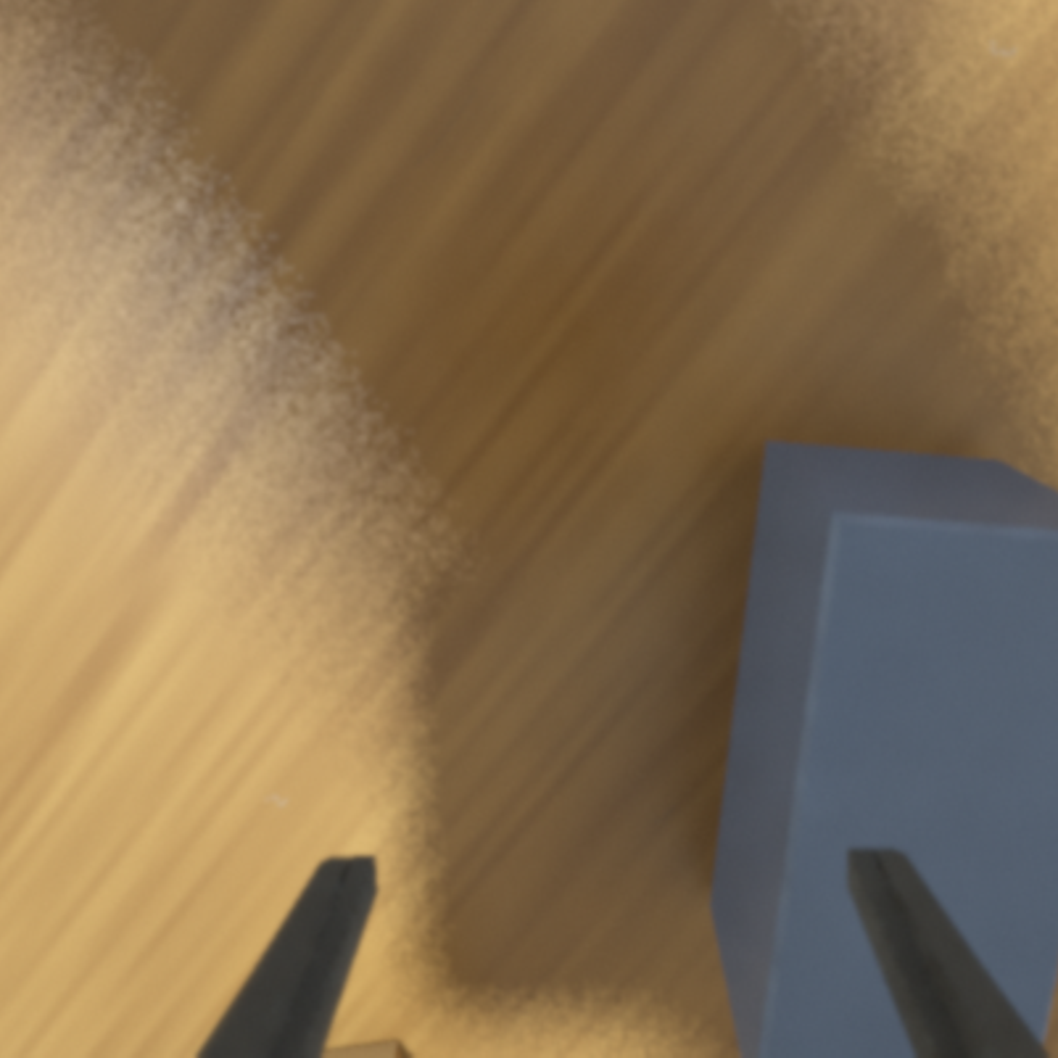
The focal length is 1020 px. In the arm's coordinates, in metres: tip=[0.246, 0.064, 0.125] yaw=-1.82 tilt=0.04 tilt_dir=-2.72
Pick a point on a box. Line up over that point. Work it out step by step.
Box: at (908, 729)
Going straight down, the gripper lands at: (597, 652)
Error right in the image ~ 0.032 m
Error up in the image ~ 0.007 m, ignoring height (the point only appears below the landing spot because of the viewpoint)
Image right, in the arm's axes = (cos(yaw), sin(yaw)) = (cos(-1.82), sin(-1.82)) = (-0.247, -0.969)
Image up, in the arm's axes = (-sin(yaw), cos(yaw)) = (0.969, -0.247)
Move = error right * image right + error up * image up = 0.032 * (-0.247, -0.969) + 0.007 * (0.969, -0.247) = (-0.001, -0.033) m
Target = tip + move = (0.246, 0.064) + (-0.001, -0.033) = (0.245, 0.031) m
Length of the move = sqrt((-0.001)**2 + (-0.033)**2) = 0.033 m
Lined up before the move (within 0.02 m)? 0.033 >= 0.02, so no
